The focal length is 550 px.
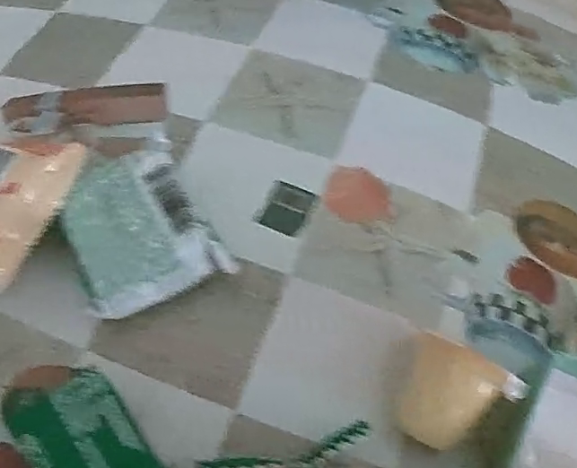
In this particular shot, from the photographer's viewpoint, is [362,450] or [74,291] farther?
[74,291]

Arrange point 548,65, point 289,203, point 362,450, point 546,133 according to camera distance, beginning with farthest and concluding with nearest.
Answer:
point 548,65 → point 546,133 → point 289,203 → point 362,450

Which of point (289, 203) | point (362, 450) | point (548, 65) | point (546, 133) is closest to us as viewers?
point (362, 450)

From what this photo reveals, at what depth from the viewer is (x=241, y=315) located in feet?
0.727

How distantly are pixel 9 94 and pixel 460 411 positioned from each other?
27.7 centimetres

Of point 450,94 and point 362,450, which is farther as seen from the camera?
point 450,94

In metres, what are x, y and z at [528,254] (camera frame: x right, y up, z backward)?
(0.114, -0.006, -0.246)

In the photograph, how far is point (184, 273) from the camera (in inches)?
8.29

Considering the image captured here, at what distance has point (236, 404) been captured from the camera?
0.204m

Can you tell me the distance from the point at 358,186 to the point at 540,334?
0.107 m

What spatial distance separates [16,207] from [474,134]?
22.3 cm

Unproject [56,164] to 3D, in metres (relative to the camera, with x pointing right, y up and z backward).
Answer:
(-0.093, 0.031, -0.210)

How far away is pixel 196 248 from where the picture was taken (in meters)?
0.207

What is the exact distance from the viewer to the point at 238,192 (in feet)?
0.819

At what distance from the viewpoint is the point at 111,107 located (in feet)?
0.893

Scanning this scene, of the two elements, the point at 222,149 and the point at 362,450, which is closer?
the point at 362,450

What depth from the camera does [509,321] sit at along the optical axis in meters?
0.228

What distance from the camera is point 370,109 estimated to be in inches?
11.03

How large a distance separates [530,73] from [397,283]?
7.03 inches

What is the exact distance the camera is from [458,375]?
17.9 cm

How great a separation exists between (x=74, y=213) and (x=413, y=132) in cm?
16.7

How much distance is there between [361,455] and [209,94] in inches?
7.46

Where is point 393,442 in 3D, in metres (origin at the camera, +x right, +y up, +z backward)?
(0.042, -0.080, -0.200)
